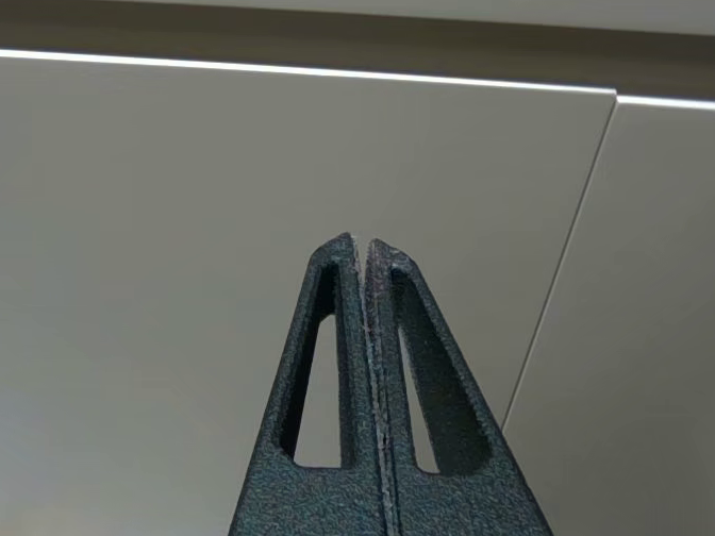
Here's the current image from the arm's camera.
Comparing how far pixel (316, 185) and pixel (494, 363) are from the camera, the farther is pixel (494, 363).
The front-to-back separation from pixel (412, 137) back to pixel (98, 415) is twenty centimetres.
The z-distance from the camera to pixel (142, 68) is thirty centimetres.
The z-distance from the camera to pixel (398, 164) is thirty-two centimetres.
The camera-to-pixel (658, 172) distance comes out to thirty-one centimetres.
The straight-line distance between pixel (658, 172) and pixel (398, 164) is eleven centimetres.
